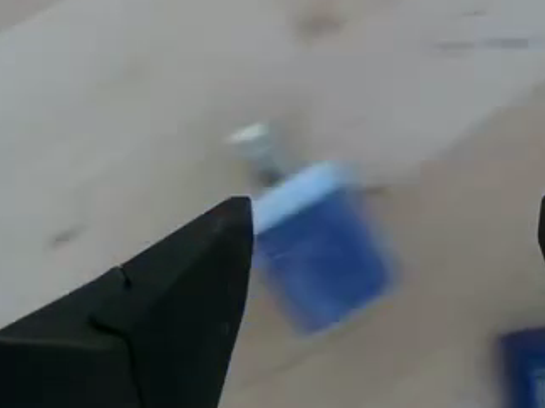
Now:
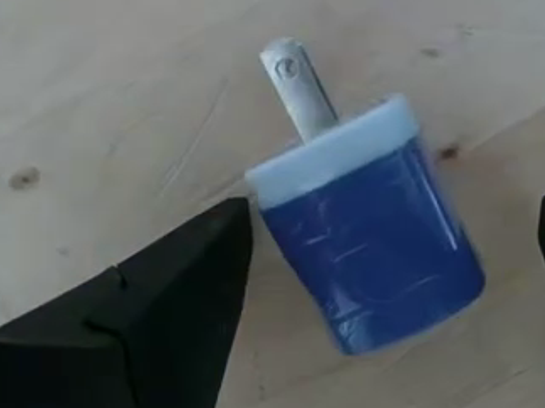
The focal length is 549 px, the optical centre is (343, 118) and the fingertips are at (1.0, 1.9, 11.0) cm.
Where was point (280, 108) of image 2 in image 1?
[248, 168]
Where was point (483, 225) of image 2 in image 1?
[406, 236]
